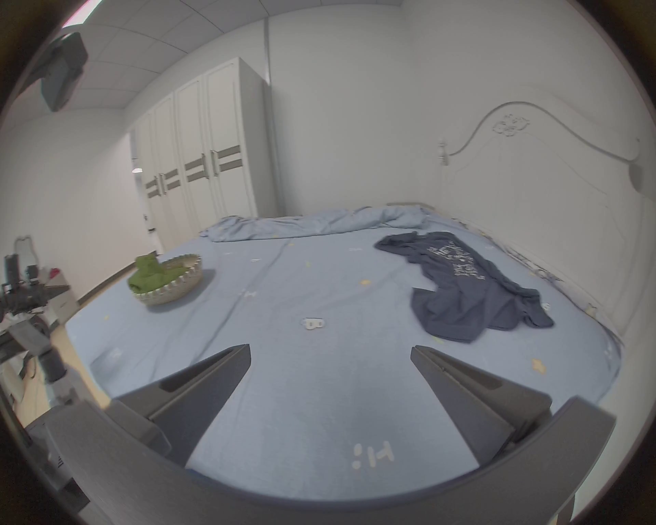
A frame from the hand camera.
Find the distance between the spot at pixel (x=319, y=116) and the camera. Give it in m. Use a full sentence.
The spot at pixel (x=319, y=116) sits 1.475 m from the camera.
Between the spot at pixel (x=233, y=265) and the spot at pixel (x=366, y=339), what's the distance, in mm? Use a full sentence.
The spot at pixel (x=233, y=265) and the spot at pixel (x=366, y=339) are 580 mm apart.
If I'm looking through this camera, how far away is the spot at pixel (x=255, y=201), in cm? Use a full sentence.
Along the camera's viewing axis, the spot at pixel (x=255, y=201) is 144.1 cm out.
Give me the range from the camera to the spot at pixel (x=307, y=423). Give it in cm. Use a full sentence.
The distance from the camera to the spot at pixel (x=307, y=423) is 17.7 cm.
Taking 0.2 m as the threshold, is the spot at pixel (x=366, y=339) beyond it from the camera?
yes
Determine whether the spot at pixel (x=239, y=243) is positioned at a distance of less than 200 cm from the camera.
yes
